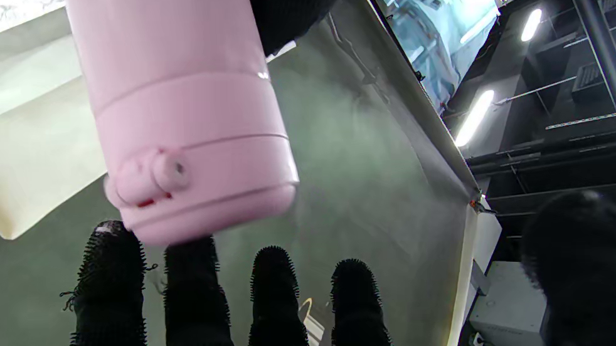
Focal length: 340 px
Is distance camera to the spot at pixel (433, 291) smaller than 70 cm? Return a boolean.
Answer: False
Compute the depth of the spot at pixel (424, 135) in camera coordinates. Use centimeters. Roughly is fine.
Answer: 131 cm.
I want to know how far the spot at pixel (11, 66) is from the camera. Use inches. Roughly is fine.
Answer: 18 in.
